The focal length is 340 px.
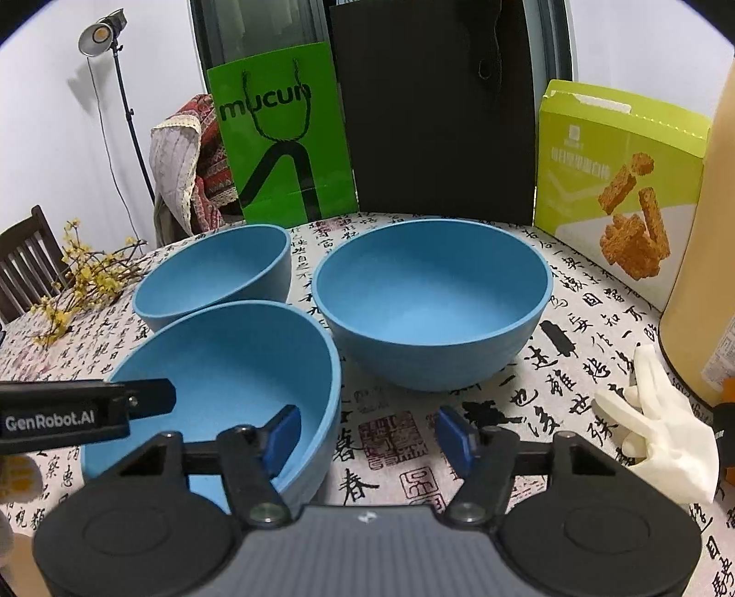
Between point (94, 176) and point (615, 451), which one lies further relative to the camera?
point (94, 176)

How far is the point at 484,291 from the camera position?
0.27 metres

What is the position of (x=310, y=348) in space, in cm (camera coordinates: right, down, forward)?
(-3.2, 1.0, 18.8)

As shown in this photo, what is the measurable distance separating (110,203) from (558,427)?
2051 mm

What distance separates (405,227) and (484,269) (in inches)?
2.86

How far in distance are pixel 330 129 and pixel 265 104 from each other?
0.10 metres

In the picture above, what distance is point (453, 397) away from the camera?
0.22m

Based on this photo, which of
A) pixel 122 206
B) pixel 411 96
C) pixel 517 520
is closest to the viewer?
pixel 517 520

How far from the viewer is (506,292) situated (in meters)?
0.25

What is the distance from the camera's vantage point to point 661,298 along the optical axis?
24.4cm

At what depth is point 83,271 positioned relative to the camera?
391 mm

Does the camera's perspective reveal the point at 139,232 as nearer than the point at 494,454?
No

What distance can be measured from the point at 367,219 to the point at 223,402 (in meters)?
0.36

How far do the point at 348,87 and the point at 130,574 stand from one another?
0.52 meters

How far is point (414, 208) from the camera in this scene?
0.48 meters

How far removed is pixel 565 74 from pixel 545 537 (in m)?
2.88

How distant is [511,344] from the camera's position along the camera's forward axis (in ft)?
0.56

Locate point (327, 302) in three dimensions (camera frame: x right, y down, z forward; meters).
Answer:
(-0.028, -0.019, 0.226)

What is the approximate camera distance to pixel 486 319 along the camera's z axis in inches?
10.21

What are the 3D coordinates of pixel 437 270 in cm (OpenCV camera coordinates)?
(5.8, -5.2, 28.3)

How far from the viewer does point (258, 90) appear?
372 mm

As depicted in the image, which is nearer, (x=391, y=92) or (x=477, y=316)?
(x=477, y=316)

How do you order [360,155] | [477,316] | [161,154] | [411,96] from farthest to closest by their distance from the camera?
1. [161,154]
2. [360,155]
3. [411,96]
4. [477,316]
